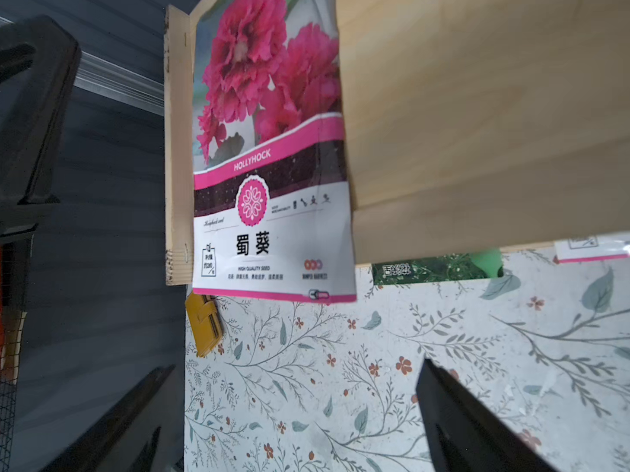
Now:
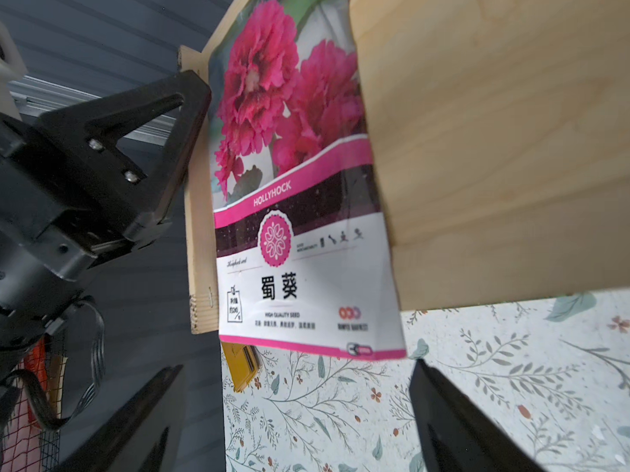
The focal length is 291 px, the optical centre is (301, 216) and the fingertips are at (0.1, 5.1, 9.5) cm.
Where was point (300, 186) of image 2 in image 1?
[279, 154]
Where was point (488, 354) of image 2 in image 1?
[431, 326]
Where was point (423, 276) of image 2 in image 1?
[376, 235]
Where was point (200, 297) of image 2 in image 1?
[176, 252]
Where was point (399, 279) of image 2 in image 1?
[356, 237]
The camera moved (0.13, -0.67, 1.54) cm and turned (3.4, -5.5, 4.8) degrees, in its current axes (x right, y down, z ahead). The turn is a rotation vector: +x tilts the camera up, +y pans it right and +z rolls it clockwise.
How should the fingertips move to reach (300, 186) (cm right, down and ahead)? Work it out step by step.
Same point in image 1: (279, 154)
Lens distortion: small, but non-square pixels can throw off triangulation
Depth ≈ 12.3 cm
Right of the camera = (x − centre x) × depth ÷ focal length = (300 − 301) × 12.3 ÷ 291 = 0.0 cm
Down from the camera = (y − centre y) × depth ÷ focal length = (186 − 216) × 12.3 ÷ 291 = -1.3 cm
Offset = (right, down, depth) − fingertips = (0.0, -1.3, 12.3) − (0.1, 5.1, 9.5) = (-0.1, -6.4, 2.8) cm
Between the fingers? no
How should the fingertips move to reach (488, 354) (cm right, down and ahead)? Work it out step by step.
Same point in image 1: (431, 326)
Lens distortion: small
Without the rotation = (431, 326) rotated by (-3.4, 5.5, -4.8) degrees = (480, 339)
Parallax in y = 339 − 354 = -15 px
Pixels from centre = 339 − 216 = 123 px
Depth = (focal length × move down − pixels from centre × move ahead) ÷ parallax = (291 × (-0.67) − 123 × 1.54) ÷ (-15) = (-194.97 − 189.42) ÷ (-15) = -384.39 ÷ (-15) = 25.6 cm
Right of the camera ≈ 16.6 cm
Down from the camera ≈ 11.3 cm
Offset = (right, down, depth) − fingertips = (16.6, 11.3, 25.6) − (0.1, 5.1, 9.5) = (16.5, 6.2, 16.1) cm
Between the fingers? no
